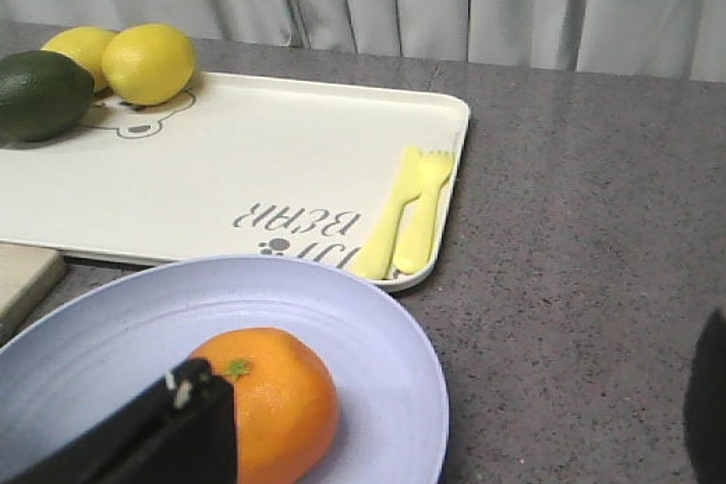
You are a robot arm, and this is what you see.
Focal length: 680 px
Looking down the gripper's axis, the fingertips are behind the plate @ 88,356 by 0.214 m.
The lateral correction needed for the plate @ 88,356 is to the left.
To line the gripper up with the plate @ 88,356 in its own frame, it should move 0.189 m to the left and 0.126 m down.
